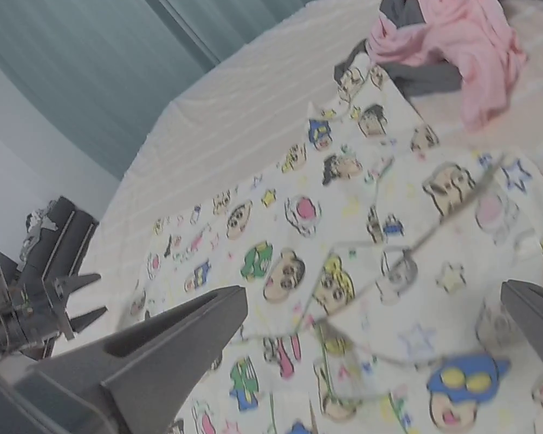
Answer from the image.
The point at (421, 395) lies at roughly 14.6 centimetres from the camera.
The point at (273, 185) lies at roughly 39.1 centimetres from the camera.
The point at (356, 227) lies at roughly 25.9 centimetres from the camera.
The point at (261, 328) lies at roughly 28.6 centimetres from the camera.
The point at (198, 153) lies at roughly 68.5 centimetres from the camera.
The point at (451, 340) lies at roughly 16.3 centimetres from the camera.
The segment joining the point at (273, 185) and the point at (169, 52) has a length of 155.8 centimetres.
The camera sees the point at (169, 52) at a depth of 150.4 centimetres.
